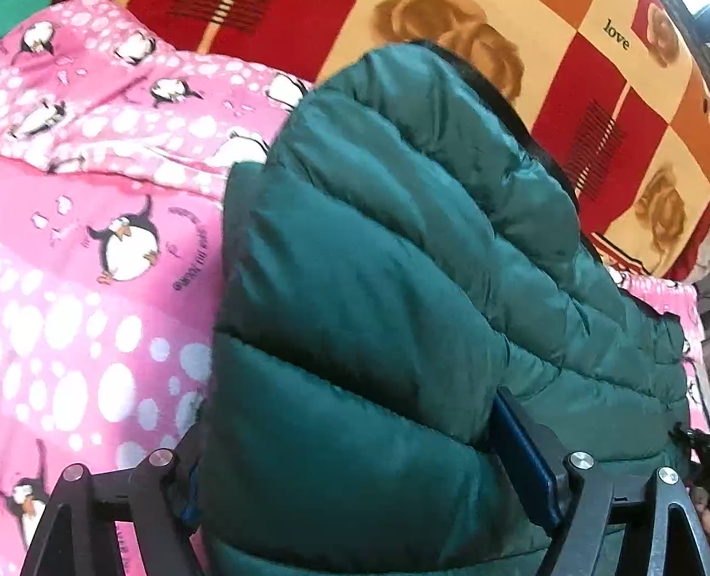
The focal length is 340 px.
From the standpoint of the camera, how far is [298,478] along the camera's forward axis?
6.0 centimetres

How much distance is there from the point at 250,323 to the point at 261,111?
24.0 cm

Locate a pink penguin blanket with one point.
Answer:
(72, 255)

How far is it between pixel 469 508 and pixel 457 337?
1.91 inches

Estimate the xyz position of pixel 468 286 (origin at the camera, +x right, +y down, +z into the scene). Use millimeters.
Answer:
(34, -1, 99)

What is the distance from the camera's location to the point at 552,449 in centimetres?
7.1

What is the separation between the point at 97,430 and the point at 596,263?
273 mm

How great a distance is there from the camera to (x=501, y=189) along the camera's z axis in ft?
0.375

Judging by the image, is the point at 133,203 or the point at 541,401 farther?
the point at 133,203

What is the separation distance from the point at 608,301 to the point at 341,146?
0.178 meters

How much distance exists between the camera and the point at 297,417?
0.063m

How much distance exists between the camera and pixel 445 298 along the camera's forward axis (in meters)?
0.084

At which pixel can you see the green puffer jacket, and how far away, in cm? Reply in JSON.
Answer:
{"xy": [384, 332], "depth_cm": 7.4}

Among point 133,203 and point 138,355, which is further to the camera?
point 133,203

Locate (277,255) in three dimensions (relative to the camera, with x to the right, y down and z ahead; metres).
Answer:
(-0.017, -0.007, 0.072)

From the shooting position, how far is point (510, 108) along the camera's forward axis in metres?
0.118

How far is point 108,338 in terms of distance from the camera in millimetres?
114

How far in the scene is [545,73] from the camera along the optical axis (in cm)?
32.0

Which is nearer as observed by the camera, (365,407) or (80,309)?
(365,407)
